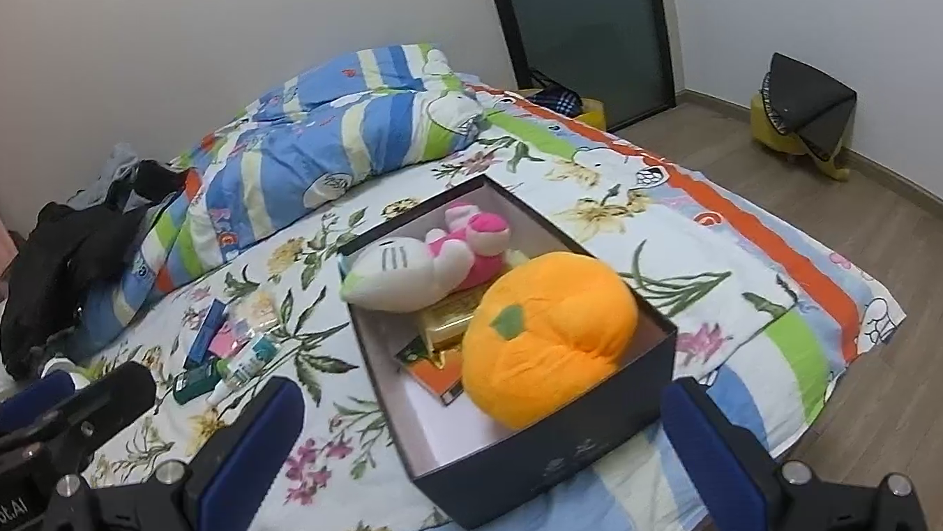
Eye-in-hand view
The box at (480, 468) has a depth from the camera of 0.252 meters.
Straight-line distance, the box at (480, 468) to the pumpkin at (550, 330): 0.105 meters.
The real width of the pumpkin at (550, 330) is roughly 0.142 meters.
